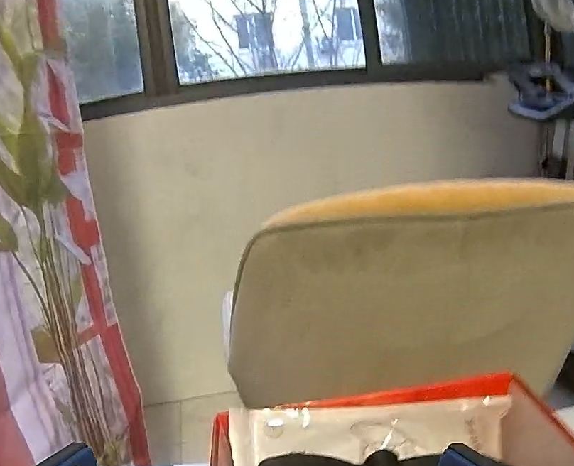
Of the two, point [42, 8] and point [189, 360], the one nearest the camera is point [42, 8].
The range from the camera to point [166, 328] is 1.76 m.
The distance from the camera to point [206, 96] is 1.69 m.
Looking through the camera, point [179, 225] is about 1.70 m away.
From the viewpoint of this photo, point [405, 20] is 1.87 m away.
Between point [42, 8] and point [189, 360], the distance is 1.33 m.
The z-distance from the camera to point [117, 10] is 1.69 m.
